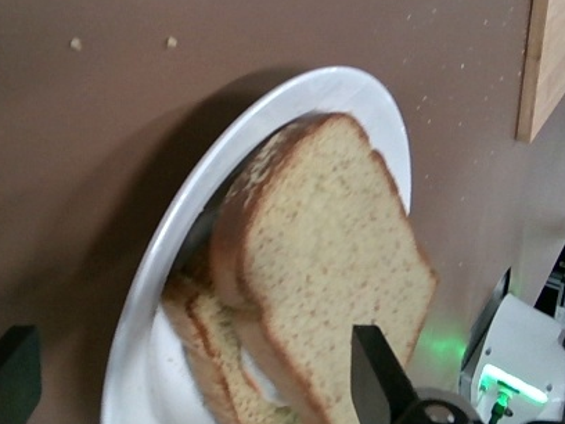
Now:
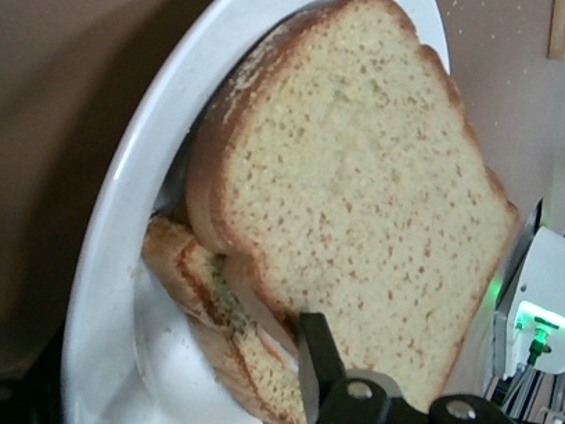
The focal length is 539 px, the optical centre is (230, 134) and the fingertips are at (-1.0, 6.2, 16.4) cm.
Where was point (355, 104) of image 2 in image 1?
[328, 194]
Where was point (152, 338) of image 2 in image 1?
[159, 365]
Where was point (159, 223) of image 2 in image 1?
[174, 276]
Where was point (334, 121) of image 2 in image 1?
[314, 206]
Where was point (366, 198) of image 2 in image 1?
[336, 264]
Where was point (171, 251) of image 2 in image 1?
[182, 297]
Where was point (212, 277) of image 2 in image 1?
[210, 320]
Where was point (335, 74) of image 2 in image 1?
[317, 171]
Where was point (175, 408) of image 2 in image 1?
[170, 422]
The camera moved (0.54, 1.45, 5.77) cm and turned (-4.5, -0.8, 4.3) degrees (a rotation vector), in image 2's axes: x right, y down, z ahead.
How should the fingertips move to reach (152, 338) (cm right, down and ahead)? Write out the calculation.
Same point in image 1: (159, 365)
Lens distortion: small
With the camera's turn undone = (159, 365) rotated by (4.5, 0.8, -4.3) degrees = (184, 320)
Shift in x = 184 - 152 = 32 px
Pixels from centre = 184 - 230 = -46 px
Depth = (focal length * move right - pixels from centre * move ahead) / shift = (539 * 0.54 - (-46) * 5.77) / 32 = (291.06 - (-265.42)) / 32 = 556.48 / 32 = 17.4 cm
Right of the camera = (x - centre x) * depth / focal length = (152 - 230) * 17.4 / 539 = -2.5 cm
Down from the camera = (y - centre y) * depth / focal length = (338 - 134) * 17.4 / 539 = 6.6 cm
From the fingertips = (right, down, depth) - fingertips = (-2.5, 6.6, 17.4) - (-1.0, 6.2, 16.4) = (-1.5, 0.4, 1.0) cm
Is that point where the fingertips would close? maybe
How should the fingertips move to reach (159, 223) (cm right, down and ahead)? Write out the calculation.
Same point in image 1: (174, 276)
Lens distortion: small
With the camera's turn undone = (174, 276) rotated by (4.5, 0.8, -4.3) degrees = (192, 235)
Shift in x = 192 - 159 = 33 px
Pixels from centre = 192 - 230 = -38 px
Depth = (focal length * move right - pixels from centre * move ahead) / shift = (539 * 0.54 - (-38) * 5.77) / 33 = (291.06 - (-219.26)) / 33 = 510.32 / 33 = 15.5 cm
Right of the camera = (x - centre x) * depth / focal length = (159 - 230) * 15.5 / 539 = -2.0 cm
Down from the camera = (y - centre y) * depth / focal length = (223 - 134) * 15.5 / 539 = 2.6 cm
From the fingertips = (right, down, depth) - fingertips = (-2.0, 2.6, 15.5) - (-1.0, 6.2, 16.4) = (-1.0, -3.6, -0.9) cm
Is that point where the fingertips would close? no
